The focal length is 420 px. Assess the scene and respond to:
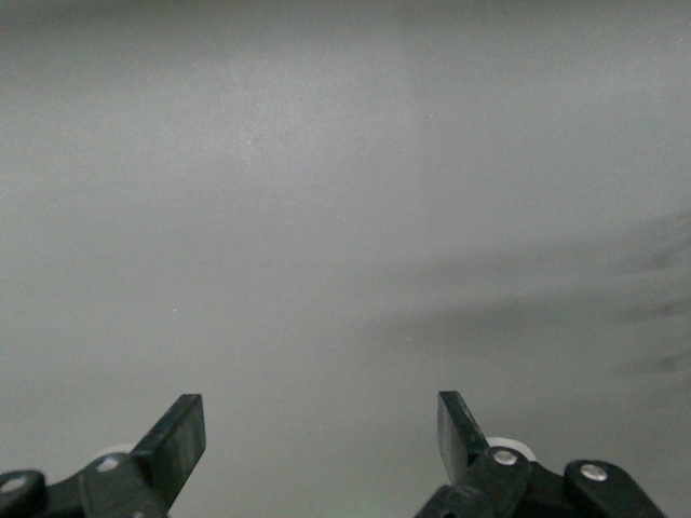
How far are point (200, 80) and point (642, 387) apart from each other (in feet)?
2.323

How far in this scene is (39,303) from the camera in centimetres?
57.4

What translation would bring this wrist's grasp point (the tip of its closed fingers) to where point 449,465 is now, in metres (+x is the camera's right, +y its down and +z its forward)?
(0.044, 0.004, -0.027)

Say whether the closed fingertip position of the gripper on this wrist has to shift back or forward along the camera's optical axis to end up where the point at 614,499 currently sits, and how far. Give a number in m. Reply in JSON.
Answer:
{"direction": "back", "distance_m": 0.076}

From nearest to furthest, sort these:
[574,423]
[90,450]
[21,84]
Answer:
[21,84], [574,423], [90,450]

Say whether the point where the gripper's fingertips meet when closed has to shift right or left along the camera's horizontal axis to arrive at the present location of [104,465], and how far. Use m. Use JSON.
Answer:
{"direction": "left", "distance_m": 0.052}

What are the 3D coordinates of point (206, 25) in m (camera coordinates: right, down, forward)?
(-0.170, -0.286, 0.497)

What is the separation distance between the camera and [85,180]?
53.9 centimetres

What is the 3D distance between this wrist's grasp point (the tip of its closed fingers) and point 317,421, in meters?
0.462

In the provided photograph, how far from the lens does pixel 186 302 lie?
567 millimetres

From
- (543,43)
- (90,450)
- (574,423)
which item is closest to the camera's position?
(543,43)

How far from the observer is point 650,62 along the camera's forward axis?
19.16 inches

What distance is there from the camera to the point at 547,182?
519 mm

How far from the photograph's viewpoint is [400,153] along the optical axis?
0.518 metres

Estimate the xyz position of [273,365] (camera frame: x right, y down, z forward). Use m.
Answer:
(-0.104, 0.141, 0.580)

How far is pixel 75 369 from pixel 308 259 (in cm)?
37.5

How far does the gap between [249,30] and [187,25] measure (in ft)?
0.250

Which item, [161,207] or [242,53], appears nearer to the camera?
[242,53]

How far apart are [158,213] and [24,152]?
0.186 meters

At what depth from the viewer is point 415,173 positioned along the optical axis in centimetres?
52.2

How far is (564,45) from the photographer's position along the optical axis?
1.597 feet

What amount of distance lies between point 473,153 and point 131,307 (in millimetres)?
496

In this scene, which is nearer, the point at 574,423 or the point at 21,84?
the point at 21,84

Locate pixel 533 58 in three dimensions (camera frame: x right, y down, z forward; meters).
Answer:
(0.219, -0.243, 0.491)

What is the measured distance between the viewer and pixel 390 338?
1.857ft

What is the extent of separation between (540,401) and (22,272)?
735mm

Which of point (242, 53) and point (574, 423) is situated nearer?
point (242, 53)
